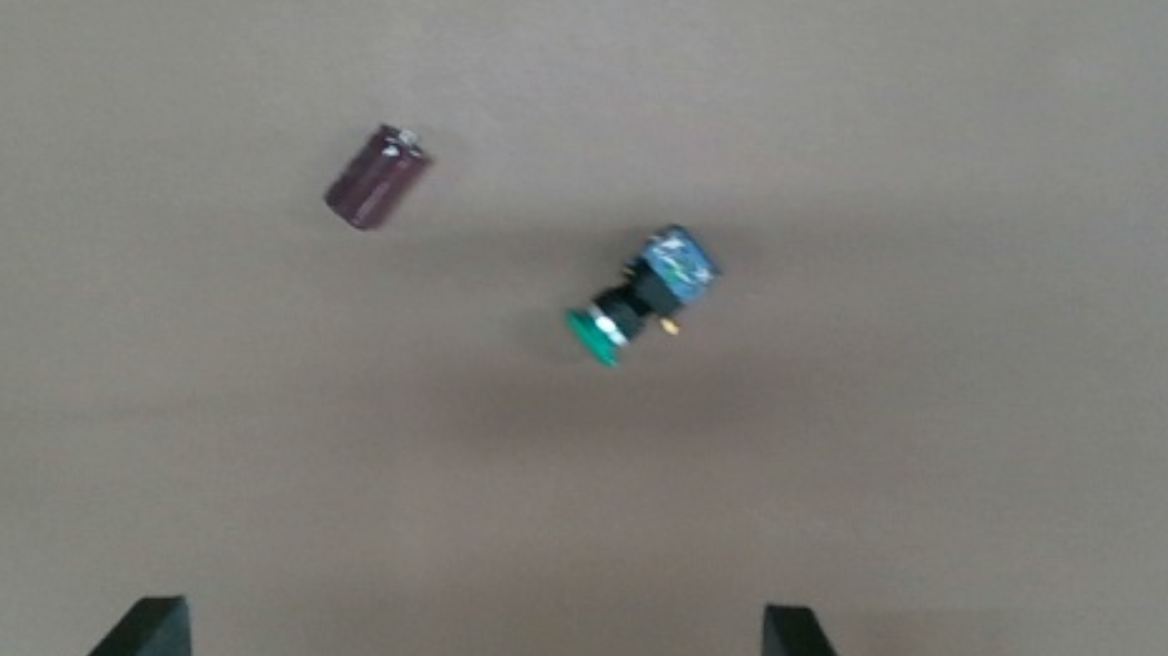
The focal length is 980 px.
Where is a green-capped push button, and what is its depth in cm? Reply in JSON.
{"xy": [641, 297], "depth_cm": 50.3}
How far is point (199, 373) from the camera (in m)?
0.542
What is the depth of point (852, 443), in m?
0.536
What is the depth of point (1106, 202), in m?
0.512
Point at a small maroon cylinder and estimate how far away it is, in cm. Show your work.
Location: (378, 174)
Edge pixels: (345, 219), (413, 135)
Span in pixels = √((413 - 345)² + (219 - 135)²) = 108 px
Physical span ≈ 5.6 cm
Depth = focal length · physical span / span in pixels = 980 · 5.6 / 108 = 50.8 cm
